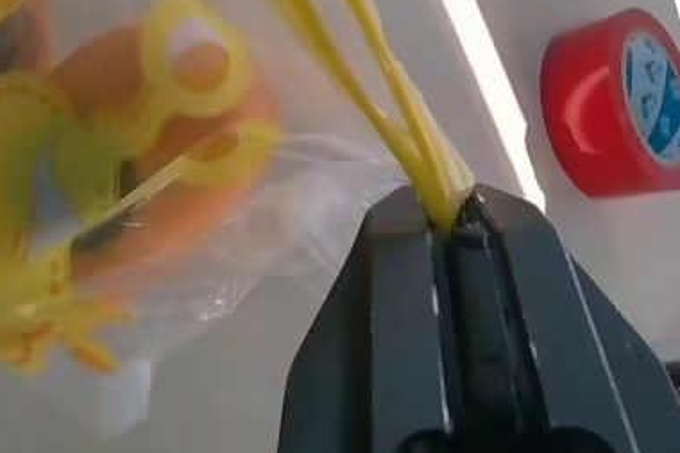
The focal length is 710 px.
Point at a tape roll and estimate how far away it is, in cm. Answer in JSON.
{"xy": [620, 101], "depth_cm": 39.5}
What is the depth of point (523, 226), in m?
0.07
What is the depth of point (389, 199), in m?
0.09
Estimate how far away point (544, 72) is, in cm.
42.5
